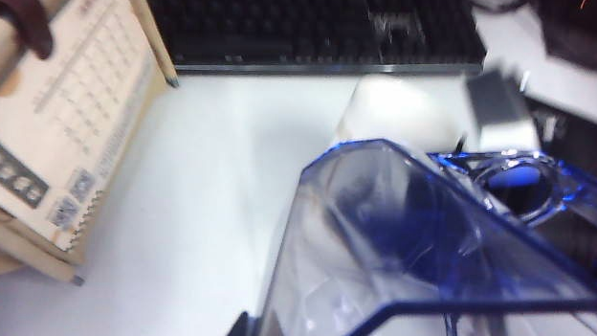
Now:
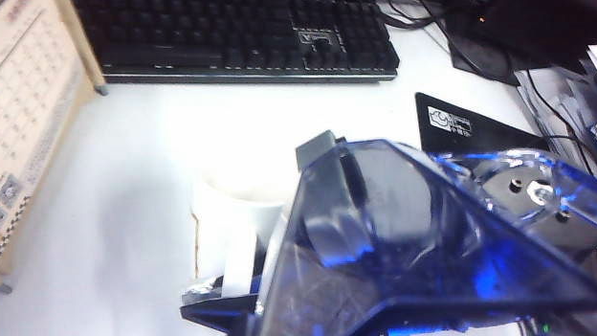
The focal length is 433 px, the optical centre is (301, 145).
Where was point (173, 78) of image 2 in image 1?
[244, 71]
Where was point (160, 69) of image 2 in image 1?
[230, 61]
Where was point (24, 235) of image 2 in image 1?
[96, 228]
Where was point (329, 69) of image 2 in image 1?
[407, 59]
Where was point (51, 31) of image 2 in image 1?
[122, 23]
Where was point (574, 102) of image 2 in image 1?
out of view
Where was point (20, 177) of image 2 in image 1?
[93, 171]
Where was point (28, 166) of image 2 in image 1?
[100, 160]
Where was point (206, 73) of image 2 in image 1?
[276, 64]
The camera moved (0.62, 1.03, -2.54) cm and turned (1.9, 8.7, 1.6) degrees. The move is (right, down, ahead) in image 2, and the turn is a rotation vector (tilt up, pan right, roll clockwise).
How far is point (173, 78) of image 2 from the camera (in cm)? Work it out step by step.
In image 1: (244, 71)
Lens distortion: small
Without the rotation = (244, 71) rotated by (-1.9, -8.7, -1.6) degrees = (174, 86)
Shift in y = 86 - 78 = 8 px, too small to triangulate
Depth by eye ≈ 43.9 cm
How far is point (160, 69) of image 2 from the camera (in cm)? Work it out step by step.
In image 1: (230, 61)
Lens distortion: small
Without the rotation = (230, 61) rotated by (-1.9, -8.7, -1.6) degrees = (159, 76)
Shift in y = 76 - 69 = 7 px, too small to triangulate
Depth by eye ≈ 42.7 cm
